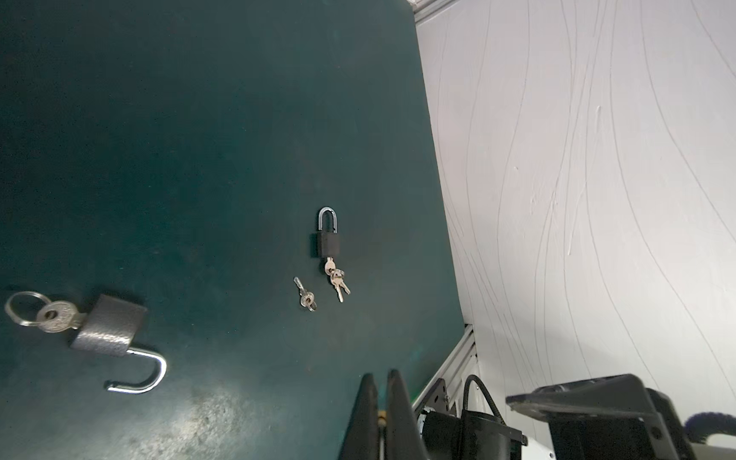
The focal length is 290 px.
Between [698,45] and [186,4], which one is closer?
[186,4]

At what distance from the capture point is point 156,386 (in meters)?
0.212

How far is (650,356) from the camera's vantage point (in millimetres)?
520

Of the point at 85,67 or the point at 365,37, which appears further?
the point at 365,37

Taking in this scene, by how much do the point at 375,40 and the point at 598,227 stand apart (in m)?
0.535

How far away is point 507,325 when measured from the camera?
66.8 centimetres

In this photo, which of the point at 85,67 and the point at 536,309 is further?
the point at 536,309

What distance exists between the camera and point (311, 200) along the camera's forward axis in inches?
13.65

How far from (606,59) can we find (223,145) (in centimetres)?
65.5

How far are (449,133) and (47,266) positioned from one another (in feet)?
2.278

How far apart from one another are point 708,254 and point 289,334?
67.2 centimetres

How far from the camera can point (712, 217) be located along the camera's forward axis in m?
0.452

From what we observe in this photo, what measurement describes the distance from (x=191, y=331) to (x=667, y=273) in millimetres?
721

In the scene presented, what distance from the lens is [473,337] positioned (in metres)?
0.719

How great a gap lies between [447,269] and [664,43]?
20.50 inches

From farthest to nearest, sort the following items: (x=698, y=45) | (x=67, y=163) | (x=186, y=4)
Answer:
(x=698, y=45) → (x=186, y=4) → (x=67, y=163)

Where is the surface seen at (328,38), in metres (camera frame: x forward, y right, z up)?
(0.404, -0.054, 0.252)

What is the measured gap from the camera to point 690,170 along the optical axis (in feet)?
1.510

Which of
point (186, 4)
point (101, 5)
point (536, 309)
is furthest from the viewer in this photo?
point (536, 309)

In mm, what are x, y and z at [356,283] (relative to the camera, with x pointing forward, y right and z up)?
(394, -15, -67)

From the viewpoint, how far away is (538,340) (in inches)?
24.89

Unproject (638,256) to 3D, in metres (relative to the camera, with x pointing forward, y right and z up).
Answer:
(0.513, 0.499, -0.046)

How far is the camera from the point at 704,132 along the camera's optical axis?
44.7 centimetres
